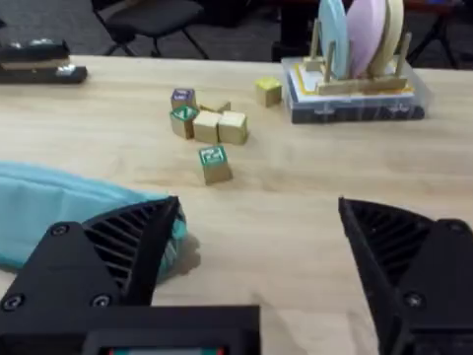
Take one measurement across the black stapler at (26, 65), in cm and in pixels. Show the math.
Actual span ≈ 6.3 cm
Edge pixels: (26, 42), (26, 82)
Apparent span = 82 - 42 = 40 px
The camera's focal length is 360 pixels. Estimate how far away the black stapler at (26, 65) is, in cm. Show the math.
Depth = focal length × actual span / apparent span = 360 × 6.3 / 40 = 56.7 cm
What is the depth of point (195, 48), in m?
2.444
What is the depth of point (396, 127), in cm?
49.9
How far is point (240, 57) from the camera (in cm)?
247.5
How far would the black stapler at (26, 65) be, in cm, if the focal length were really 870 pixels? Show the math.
Depth = focal length × actual span / apparent span = 870 × 6.3 / 40 = 137.0 cm
